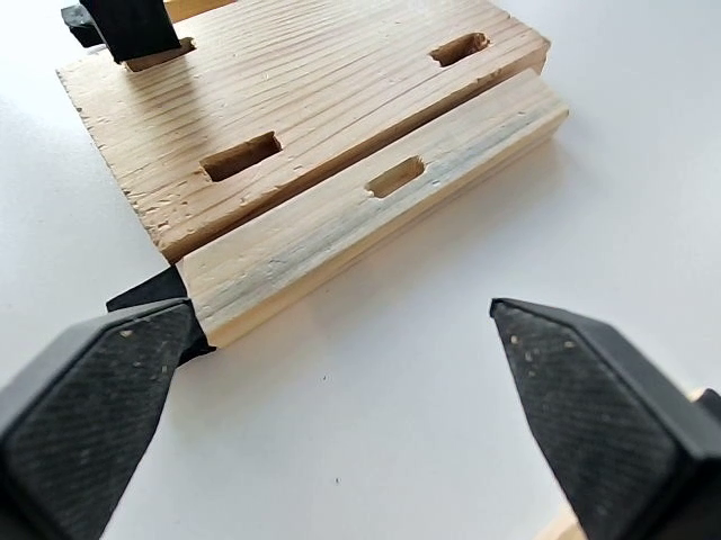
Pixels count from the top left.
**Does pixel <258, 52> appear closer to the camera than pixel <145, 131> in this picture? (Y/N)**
N.

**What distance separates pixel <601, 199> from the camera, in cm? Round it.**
Roughly 17 centimeters.

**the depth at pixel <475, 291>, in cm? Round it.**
Roughly 15 centimeters.

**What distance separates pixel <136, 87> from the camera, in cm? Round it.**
Roughly 16 centimeters.

